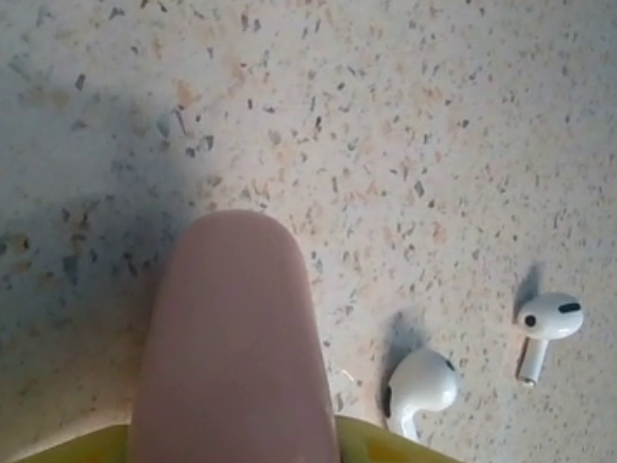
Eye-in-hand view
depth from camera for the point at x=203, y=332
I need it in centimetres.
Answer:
about 7cm
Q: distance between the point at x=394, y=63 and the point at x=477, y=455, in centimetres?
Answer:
about 13cm
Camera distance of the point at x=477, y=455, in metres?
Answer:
about 0.22m
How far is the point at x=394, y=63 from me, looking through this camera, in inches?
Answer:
about 6in
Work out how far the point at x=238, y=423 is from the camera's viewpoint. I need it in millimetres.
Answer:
about 62mm
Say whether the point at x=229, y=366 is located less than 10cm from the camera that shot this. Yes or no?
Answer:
yes
